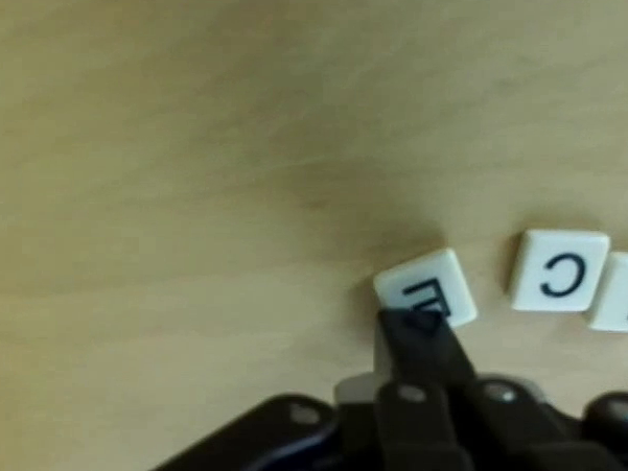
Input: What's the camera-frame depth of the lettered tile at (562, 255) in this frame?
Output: 16.5 cm from the camera.
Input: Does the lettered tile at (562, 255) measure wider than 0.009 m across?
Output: yes
